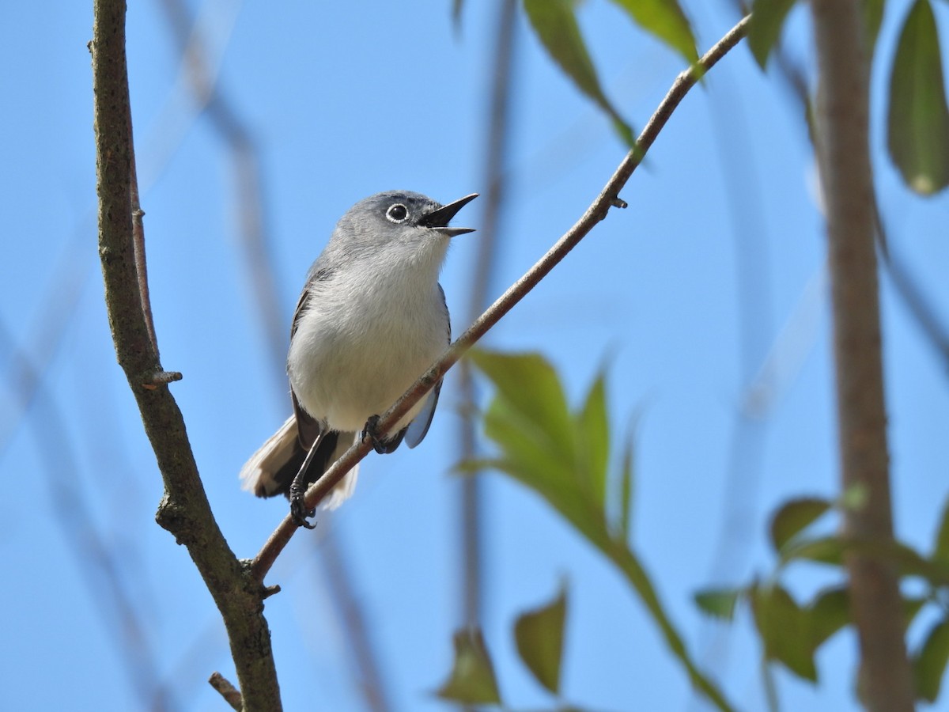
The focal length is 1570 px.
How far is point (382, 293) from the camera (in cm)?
60.0
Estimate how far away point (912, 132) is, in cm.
35.7
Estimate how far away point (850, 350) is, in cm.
32.3
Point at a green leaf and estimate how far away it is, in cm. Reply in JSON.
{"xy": [539, 436], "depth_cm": 29.9}
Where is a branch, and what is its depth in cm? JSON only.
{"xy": [508, 294], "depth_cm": 40.3}
